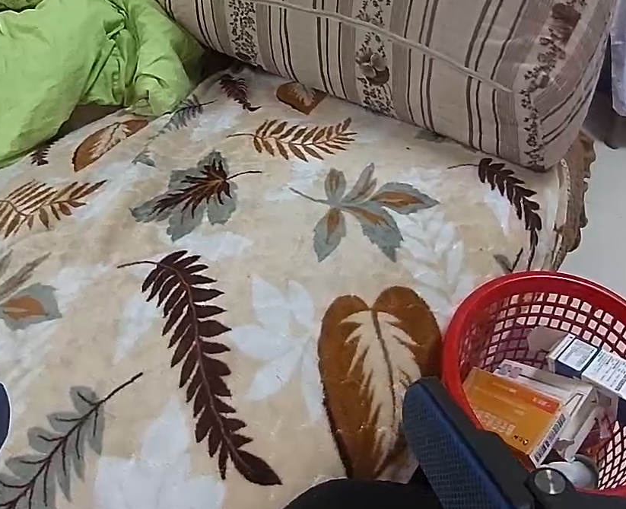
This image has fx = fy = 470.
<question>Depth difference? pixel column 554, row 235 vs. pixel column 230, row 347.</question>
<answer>Subtracting the depth of pixel column 230, row 347 from that of pixel column 554, row 235 gives 8.8 inches.</answer>
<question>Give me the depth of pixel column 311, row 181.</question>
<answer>The distance from the camera to pixel column 311, row 181 is 20.2 inches.</answer>
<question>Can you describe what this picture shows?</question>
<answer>A beige leaf-patterned blanket is spread out beside a striped floral cushion and some bright green fabric, with a red plastic basket of small boxes at the lower right.</answer>
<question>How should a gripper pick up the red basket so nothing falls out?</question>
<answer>Grip the rim and keep it upright.</answer>
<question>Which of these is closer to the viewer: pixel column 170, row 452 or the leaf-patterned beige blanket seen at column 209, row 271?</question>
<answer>Of pixel column 170, row 452 and the leaf-patterned beige blanket seen at column 209, row 271, the shallower in depth is pixel column 170, row 452.</answer>
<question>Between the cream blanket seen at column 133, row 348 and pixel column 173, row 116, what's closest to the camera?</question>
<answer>Of pixel column 173, row 116 and the cream blanket seen at column 133, row 348, the one nearer the lens is the cream blanket seen at column 133, row 348.</answer>
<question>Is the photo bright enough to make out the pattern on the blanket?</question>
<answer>Yes, the lighting is even and bright enough to see the leaf pattern clearly.</answer>
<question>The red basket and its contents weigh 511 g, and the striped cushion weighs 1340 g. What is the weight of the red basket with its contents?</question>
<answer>The red basket and its contents weigh 511 g.</answer>
